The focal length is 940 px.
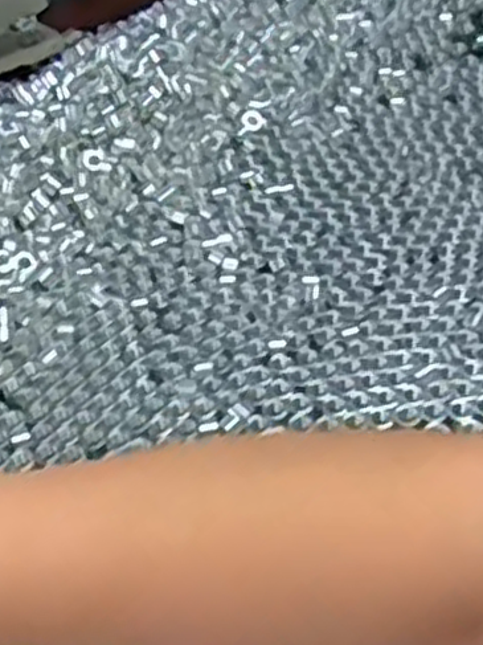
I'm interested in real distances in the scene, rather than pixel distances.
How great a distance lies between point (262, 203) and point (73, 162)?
0.117 meters

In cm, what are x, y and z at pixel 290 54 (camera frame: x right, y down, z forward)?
(3.3, -18.2, 63.4)

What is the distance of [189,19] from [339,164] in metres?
0.168

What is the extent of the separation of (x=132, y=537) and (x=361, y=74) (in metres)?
0.428

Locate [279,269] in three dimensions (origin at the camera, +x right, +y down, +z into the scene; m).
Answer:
(0.020, -0.028, 0.499)

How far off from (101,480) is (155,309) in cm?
20.6

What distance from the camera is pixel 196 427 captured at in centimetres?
43.3

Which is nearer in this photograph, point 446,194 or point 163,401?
point 163,401

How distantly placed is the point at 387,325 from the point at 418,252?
5.6 centimetres

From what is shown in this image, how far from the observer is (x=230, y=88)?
0.601m

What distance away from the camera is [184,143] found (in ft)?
1.872

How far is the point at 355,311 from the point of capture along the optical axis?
1.560ft

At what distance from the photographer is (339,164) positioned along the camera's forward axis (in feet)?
1.831

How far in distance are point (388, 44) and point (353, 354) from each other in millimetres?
285

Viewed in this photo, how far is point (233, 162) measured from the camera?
0.562m

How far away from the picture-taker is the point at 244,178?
21.72 inches

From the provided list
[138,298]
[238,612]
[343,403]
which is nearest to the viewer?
[238,612]

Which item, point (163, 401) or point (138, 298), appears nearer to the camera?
point (163, 401)

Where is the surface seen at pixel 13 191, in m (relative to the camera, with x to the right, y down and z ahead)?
(-0.131, -0.075, 0.529)

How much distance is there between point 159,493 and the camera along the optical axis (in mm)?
275

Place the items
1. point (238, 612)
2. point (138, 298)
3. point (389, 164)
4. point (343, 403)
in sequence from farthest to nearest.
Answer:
point (389, 164) → point (138, 298) → point (343, 403) → point (238, 612)

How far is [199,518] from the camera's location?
0.890 ft

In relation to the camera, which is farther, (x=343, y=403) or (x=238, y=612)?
(x=343, y=403)
